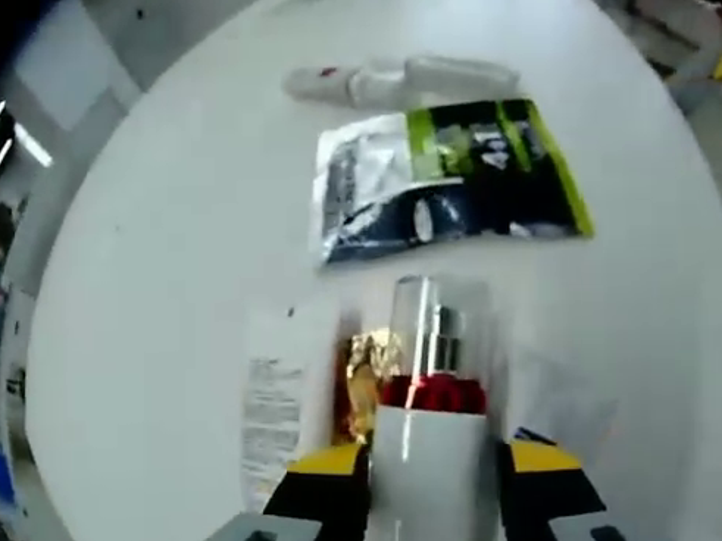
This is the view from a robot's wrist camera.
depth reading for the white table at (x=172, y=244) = 23.4 centimeters
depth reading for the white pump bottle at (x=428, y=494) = 7.5 centimeters
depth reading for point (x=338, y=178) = 19.5 centimeters
